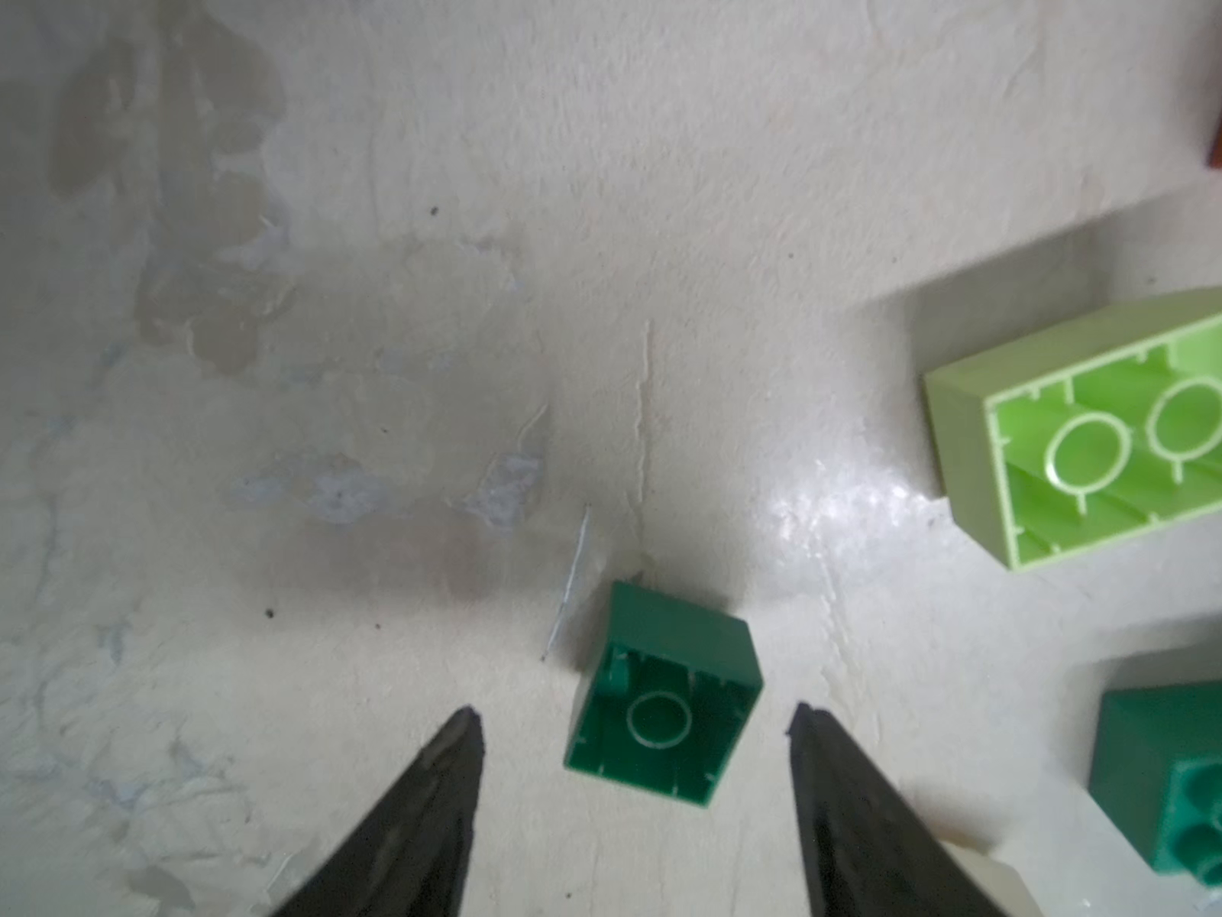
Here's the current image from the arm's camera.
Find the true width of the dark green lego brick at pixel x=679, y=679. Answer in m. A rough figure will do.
Approximately 0.03 m.

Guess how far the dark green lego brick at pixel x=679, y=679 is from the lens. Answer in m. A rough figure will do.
Approximately 0.10 m.

